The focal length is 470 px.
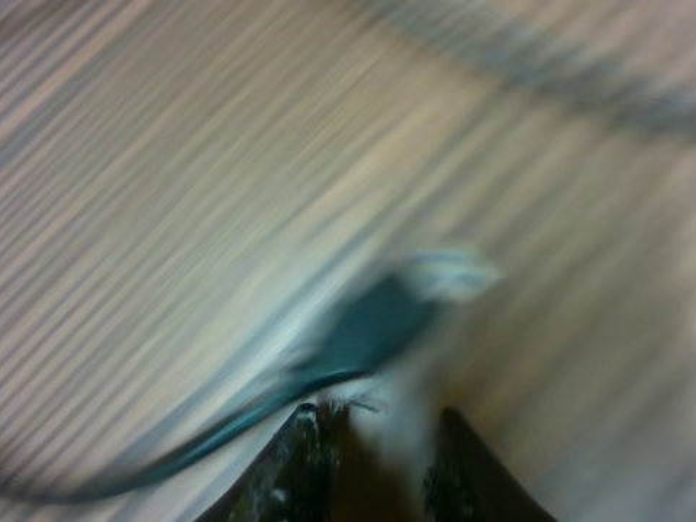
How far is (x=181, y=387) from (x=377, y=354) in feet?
0.150

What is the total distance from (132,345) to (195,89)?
6.7 centimetres

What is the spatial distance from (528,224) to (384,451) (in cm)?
5.9

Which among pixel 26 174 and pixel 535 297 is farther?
pixel 26 174

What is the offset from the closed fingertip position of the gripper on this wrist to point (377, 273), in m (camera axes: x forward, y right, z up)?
(0.013, -0.001, 0.032)

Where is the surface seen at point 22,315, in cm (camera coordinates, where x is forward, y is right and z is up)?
(12.2, -8.0, -1.3)

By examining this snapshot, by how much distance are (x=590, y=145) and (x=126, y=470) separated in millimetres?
129

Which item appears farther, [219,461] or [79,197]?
[79,197]

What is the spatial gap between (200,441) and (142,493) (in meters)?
0.017

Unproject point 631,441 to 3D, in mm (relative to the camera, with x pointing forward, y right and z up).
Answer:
(91, 58, -37)

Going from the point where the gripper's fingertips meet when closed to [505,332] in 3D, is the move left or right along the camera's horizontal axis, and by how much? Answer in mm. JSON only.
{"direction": "right", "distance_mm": 26}

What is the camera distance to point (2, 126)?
0.136 meters

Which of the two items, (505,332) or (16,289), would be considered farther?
(16,289)

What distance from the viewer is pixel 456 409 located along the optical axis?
0.099 meters

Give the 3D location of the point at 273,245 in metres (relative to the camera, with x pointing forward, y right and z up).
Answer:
(0.114, -0.017, 0.004)

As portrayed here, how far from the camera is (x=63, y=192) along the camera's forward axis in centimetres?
12.8

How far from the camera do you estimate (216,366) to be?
0.111 metres

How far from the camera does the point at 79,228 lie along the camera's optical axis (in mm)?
125

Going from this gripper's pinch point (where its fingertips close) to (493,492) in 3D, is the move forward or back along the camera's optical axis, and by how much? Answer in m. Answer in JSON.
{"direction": "back", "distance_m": 0.034}

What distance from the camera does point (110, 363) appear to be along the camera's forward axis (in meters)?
0.116

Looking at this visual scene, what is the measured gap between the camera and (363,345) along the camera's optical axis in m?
0.106

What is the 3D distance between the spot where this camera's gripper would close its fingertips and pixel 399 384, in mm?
11

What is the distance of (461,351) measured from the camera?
0.332ft

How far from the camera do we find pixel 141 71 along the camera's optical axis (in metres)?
0.131

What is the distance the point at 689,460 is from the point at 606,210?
0.178 ft
